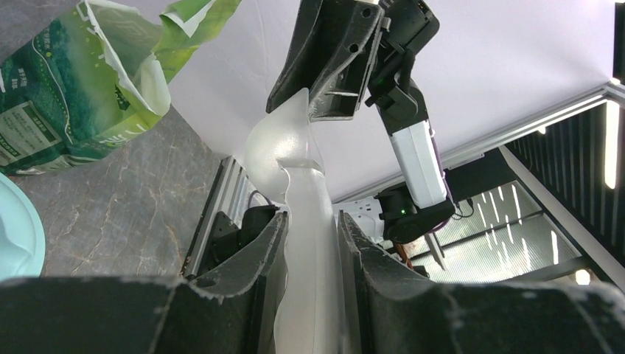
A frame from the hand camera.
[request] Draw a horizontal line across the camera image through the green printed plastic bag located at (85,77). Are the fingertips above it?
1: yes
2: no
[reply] 2
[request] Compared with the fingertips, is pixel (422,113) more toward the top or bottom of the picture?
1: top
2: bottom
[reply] 1
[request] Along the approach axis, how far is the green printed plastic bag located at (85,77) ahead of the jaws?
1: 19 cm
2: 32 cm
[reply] 1
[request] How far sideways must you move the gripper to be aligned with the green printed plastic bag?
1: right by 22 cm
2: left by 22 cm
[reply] 2
